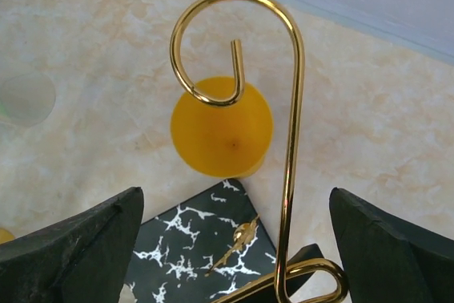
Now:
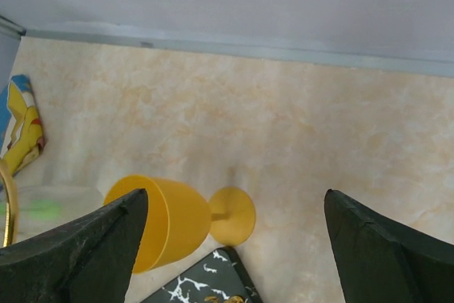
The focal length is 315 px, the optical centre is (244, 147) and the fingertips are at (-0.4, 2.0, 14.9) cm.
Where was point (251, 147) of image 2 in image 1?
[267, 86]
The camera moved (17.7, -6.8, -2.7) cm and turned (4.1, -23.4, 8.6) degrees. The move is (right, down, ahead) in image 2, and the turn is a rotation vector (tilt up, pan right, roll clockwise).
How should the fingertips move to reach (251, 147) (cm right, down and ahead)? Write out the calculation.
Match in image 1: (267, 86)
Lens distortion: small
Without the rotation = (267, 86) rotated by (-4.1, 23.4, -8.6) degrees = (397, 90)
Disparity in x = 397 − 251 = 146 px
Pixels from centre = 397 − 244 = 153 px
Depth = (focal length × move right − pixels from centre × move ahead) / disparity = (315 × 17.7 − 153 × (-2.7)) / 146 = (5575.5 − (-413.1)) / 146 = 5988.6 / 146 = 41.0 cm
Right of the camera = (x − centre x) × depth / focal length = (251 − 244) × 41.0 / 315 = 0.9 cm
Down from the camera = (y − centre y) × depth / focal length = (147 − 147) × 41.0 / 315 = 0.0 cm
Offset = (right, down, depth) − fingertips = (0.9, 0.0, 41.0) − (-0.4, 2.0, 14.9) = (1.3, -2.0, 26.1) cm
Would closing now pinch that exact spot? no
